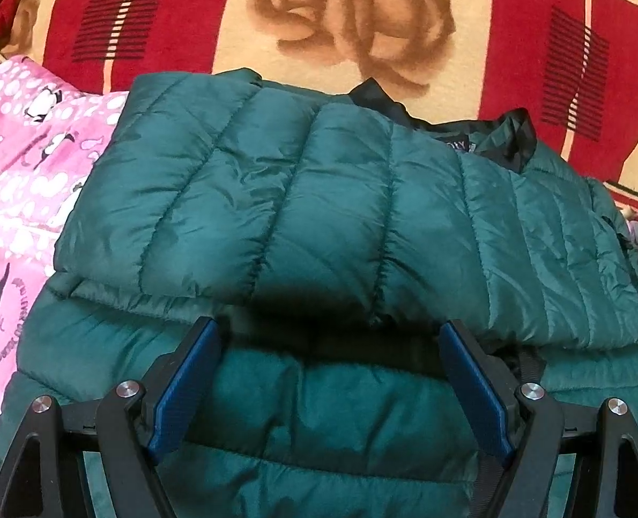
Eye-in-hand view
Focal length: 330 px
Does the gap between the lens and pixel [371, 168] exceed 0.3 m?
No
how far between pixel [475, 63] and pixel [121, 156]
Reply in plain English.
Looks like 0.308 m.
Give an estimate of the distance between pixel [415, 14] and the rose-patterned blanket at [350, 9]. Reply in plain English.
Estimated: 0.062 m.
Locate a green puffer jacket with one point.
[334, 223]
